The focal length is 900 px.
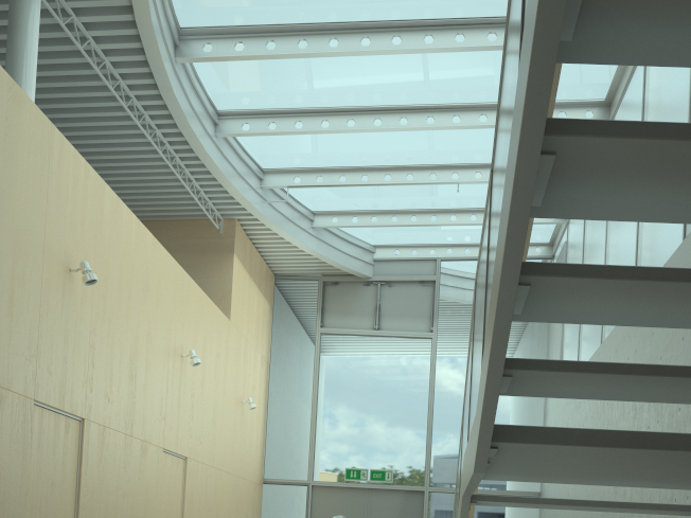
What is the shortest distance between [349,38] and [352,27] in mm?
103

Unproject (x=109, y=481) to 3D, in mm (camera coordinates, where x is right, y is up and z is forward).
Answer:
(-2160, -1979, 8137)

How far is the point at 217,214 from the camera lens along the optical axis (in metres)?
13.1

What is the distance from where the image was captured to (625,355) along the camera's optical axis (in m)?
8.48

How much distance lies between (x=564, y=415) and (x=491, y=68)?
478 centimetres

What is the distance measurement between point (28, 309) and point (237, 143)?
567 centimetres

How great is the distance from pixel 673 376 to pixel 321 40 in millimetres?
7230

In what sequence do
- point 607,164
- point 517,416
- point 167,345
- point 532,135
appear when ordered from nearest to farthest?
1. point 532,135
2. point 607,164
3. point 167,345
4. point 517,416

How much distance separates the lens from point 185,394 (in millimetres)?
10633

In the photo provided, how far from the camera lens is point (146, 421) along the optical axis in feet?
30.3

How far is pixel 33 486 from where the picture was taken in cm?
671

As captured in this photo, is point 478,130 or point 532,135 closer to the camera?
point 532,135

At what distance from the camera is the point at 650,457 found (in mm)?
3492

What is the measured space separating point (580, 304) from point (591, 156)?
670mm

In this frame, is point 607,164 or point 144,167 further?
point 144,167

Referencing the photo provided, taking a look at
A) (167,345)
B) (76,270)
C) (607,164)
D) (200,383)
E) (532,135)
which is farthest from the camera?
(200,383)

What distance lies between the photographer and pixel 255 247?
1468 centimetres

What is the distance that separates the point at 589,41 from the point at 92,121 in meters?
8.96

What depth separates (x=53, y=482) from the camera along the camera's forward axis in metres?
7.06

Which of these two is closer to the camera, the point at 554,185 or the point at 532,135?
the point at 532,135

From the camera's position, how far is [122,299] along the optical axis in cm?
870

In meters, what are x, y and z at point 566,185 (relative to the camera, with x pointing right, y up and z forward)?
(0.54, 0.17, 2.33)

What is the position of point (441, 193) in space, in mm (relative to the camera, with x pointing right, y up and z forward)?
(1385, 889, 13682)
